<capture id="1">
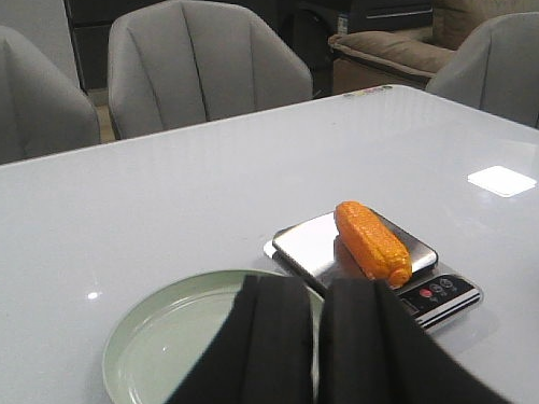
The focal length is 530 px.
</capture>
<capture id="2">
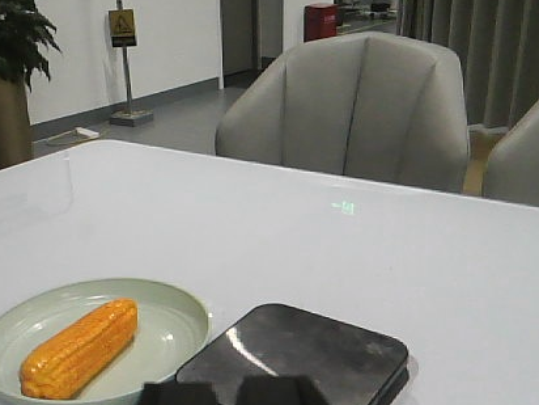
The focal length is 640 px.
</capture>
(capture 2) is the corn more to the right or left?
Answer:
left
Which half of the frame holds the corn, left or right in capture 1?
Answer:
right
